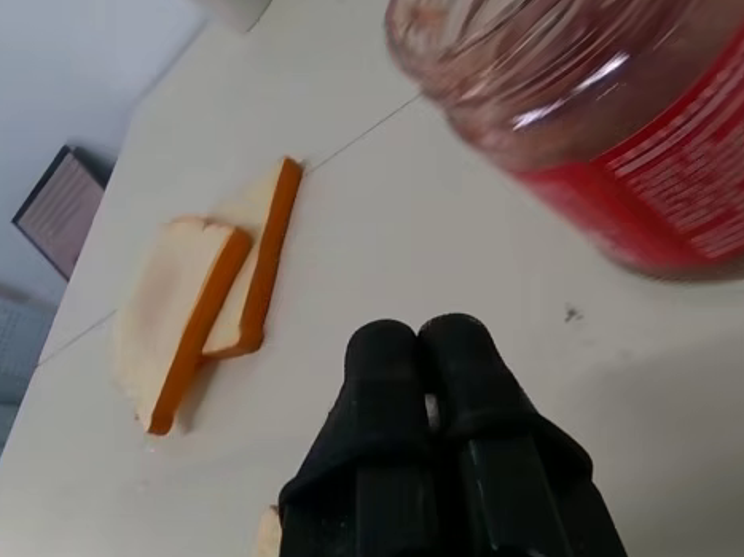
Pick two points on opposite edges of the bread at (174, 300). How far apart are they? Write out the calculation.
Real span ≈ 10.4 cm
Edge pixels: (132, 398), (209, 222)
Span in the image = √((209 − 132)² + (398 − 222)²) = 192 px
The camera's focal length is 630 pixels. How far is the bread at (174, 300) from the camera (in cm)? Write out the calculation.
Depth = focal length × real span / span in the image = 630 × 10.4 / 192 = 34.1 cm
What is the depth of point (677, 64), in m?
0.097
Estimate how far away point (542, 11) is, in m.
0.096
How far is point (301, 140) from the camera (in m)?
0.357
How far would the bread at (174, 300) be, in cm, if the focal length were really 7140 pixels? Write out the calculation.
Depth = focal length × real span / span in the image = 7140 × 10.4 / 192 = 386.8 cm
